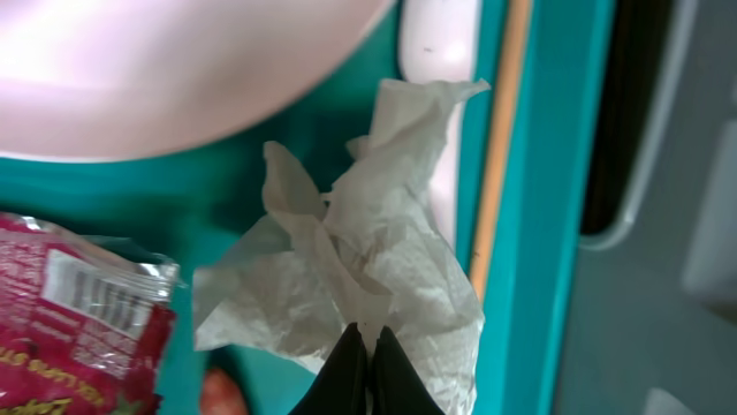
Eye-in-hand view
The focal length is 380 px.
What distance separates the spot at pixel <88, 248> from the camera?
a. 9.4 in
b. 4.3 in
b
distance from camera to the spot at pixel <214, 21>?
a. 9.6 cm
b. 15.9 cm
a
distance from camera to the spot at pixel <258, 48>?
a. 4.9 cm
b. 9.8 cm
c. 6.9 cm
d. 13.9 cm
b
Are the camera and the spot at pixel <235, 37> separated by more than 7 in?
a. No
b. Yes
a
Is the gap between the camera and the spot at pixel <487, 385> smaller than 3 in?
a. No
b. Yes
a
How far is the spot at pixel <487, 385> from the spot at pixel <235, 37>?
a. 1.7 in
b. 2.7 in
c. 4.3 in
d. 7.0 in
d
